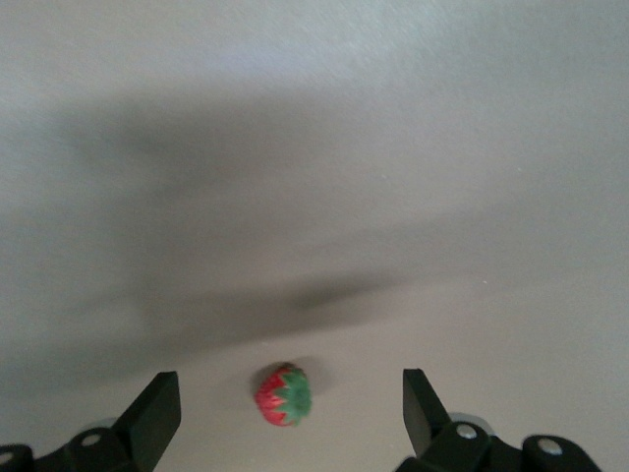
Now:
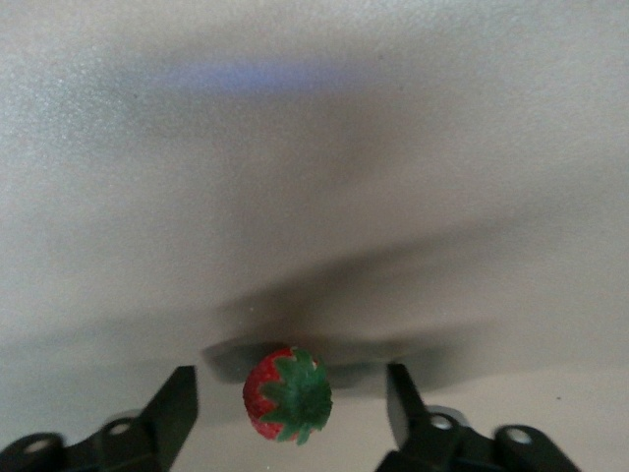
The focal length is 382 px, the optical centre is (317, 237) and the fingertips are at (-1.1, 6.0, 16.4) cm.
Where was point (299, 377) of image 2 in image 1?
[297, 384]
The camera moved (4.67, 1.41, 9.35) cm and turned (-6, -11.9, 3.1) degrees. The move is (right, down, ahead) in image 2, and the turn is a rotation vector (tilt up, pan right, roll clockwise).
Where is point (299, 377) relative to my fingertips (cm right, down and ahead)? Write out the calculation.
Same point in image 1: (297, 384)
Lens distortion: small
With the camera's turn undone = (297, 384) rotated by (6, 11.9, -3.1) degrees = (383, 340)
Parallax in x = 383 - 299 = 84 px
Pixels from centre = 383 - 317 = 66 px
Depth = (focal length * move right - pixels from centre * move ahead) / parallax = (382 * 4.67 - 66 * 9.35) / 84 = (1783.94 - 617.1) / 84 = 1166.84 / 84 = 13.9 cm
Right of the camera = (x - centre x) * depth / focal length = (299 - 317) * 13.9 / 382 = -0.7 cm
Down from the camera = (y - centre y) * depth / focal length = (377 - 237) * 13.9 / 382 = 5.1 cm
Offset = (right, down, depth) - fingertips = (-0.7, 5.1, 13.9) - (-1.1, 6.0, 16.4) = (0.4, -0.9, -2.5) cm
Between the fingers? maybe
